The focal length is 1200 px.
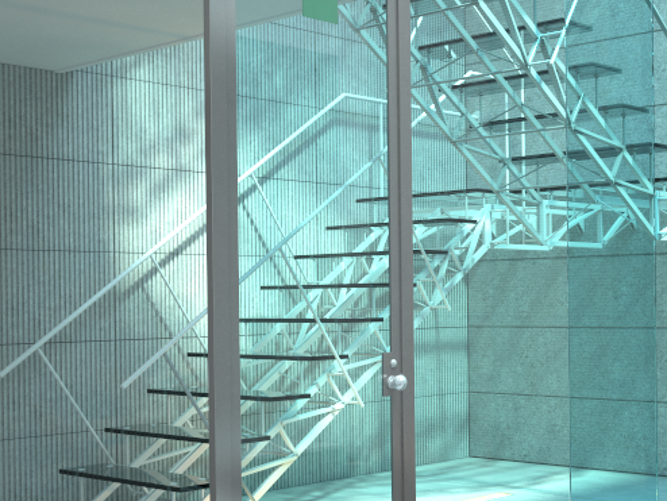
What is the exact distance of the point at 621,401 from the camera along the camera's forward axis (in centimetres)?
449

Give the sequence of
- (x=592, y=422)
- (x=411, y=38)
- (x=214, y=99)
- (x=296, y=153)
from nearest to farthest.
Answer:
(x=214, y=99) → (x=296, y=153) → (x=411, y=38) → (x=592, y=422)

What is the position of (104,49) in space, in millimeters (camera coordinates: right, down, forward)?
(-921, -808, 4900)

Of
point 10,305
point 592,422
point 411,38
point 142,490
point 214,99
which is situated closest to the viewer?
point 214,99

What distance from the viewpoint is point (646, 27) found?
176 inches

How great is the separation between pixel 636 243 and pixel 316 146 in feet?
4.72

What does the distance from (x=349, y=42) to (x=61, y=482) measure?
2.55m

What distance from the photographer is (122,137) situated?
5.59 meters

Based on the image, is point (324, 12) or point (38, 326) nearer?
point (324, 12)

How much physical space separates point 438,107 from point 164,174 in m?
2.00

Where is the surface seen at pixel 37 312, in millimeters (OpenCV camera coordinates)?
(-1283, 271, 5221)

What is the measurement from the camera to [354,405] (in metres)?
3.78

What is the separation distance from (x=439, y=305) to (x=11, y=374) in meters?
2.04

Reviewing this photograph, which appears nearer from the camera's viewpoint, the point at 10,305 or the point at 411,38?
the point at 411,38

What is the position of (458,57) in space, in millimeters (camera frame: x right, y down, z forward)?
(438, -674, 4217)

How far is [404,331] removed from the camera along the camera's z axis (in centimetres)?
395

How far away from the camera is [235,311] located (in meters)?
3.44

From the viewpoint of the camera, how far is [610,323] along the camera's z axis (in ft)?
14.8

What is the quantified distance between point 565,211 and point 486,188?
1.67ft

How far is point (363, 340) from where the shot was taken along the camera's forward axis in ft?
12.5

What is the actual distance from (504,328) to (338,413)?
91cm

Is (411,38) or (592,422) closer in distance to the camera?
(411,38)

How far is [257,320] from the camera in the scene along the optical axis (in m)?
3.50
